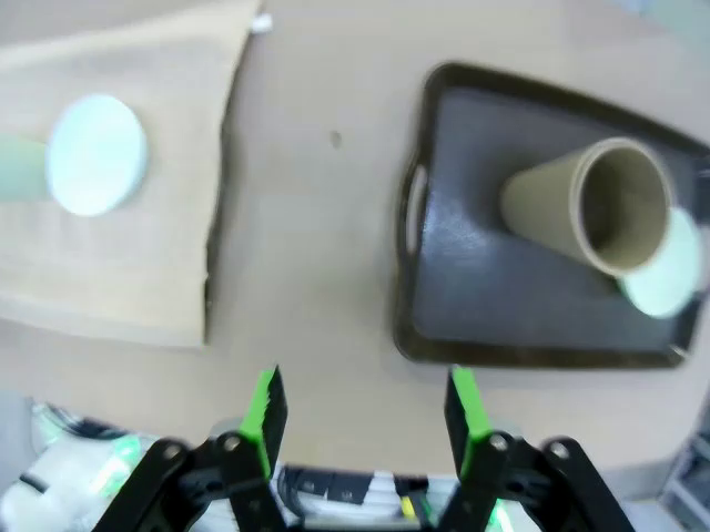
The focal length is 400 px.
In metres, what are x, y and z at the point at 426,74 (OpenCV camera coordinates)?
(0.067, -0.190, 0.350)

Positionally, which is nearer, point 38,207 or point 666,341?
point 38,207

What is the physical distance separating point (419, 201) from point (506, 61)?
172 millimetres

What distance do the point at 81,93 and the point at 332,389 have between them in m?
0.430

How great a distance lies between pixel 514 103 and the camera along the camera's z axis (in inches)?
13.77

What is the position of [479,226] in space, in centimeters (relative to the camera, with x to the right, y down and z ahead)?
(11.8, -4.5, 37.3)

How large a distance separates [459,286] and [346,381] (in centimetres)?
15.0

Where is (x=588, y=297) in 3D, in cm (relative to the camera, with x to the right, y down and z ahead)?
(25.2, 2.6, 38.7)

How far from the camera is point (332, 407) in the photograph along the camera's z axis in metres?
0.411

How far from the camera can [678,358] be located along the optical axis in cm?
38.6

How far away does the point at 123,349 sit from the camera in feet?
1.314

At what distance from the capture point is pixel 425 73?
1.146ft

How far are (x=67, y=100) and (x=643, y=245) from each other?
0.565 meters

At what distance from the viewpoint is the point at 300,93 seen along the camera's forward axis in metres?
0.353

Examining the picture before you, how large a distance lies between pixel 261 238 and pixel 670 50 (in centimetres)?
54.7

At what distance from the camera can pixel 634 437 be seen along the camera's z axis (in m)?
0.429

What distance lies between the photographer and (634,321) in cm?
39.3

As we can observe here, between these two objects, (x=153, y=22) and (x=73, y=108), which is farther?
(x=153, y=22)

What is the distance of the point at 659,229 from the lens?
0.218m

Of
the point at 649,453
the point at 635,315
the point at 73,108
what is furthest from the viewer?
the point at 649,453

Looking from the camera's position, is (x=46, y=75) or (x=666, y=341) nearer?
(x=46, y=75)

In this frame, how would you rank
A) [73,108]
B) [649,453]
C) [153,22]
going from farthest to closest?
[649,453] > [153,22] > [73,108]

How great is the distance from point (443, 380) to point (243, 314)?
217mm
